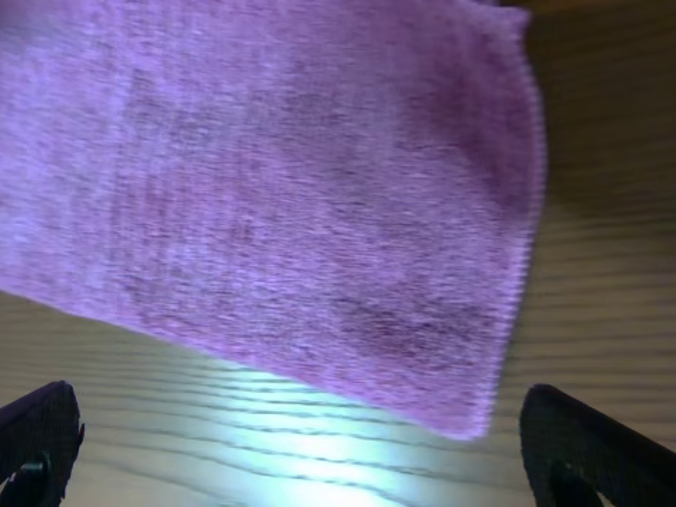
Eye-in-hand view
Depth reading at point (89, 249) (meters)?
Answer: About 0.196 metres from the camera.
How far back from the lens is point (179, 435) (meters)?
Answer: Looks like 0.196 metres.
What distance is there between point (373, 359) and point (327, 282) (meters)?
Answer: I get 0.034 metres.
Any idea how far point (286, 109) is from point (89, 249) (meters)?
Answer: About 0.109 metres, straight-line.
